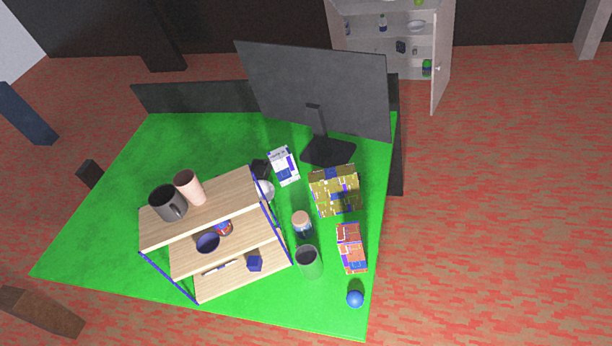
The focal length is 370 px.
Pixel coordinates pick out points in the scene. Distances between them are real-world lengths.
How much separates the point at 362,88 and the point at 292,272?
0.674m

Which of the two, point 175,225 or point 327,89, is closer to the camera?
point 175,225

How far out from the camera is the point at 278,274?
127.6 cm

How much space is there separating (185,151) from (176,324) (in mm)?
921

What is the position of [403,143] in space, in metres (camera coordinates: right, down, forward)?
(0.650, -0.194, 2.438)

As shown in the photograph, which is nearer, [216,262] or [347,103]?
[216,262]

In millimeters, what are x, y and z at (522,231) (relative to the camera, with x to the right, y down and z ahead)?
(1098, 299, 1864)

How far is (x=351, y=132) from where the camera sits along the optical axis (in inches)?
56.23

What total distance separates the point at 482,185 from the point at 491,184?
5.1 cm

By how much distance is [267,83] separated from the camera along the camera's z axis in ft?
4.795

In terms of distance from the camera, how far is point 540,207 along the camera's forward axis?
1.929 m

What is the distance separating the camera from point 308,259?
4.180 ft

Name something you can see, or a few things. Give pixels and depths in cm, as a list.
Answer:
- box [335, 190]: 128.1 cm
- bowl [208, 242]: 118.8 cm
- jar [302, 225]: 127.6 cm
- tray [261, 169]: 163.6 cm

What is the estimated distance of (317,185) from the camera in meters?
1.252

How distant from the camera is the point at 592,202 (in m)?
1.884

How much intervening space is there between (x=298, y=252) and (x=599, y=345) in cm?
131.4

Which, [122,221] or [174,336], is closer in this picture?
[122,221]

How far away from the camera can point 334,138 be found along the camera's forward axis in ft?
5.412
